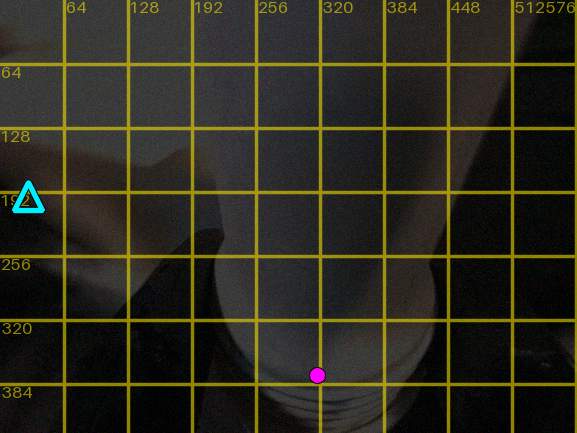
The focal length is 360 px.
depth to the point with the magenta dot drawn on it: 7.2 centimetres
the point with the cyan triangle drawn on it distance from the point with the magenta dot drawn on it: 18.8 centimetres
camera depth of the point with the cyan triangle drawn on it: 18.7 centimetres
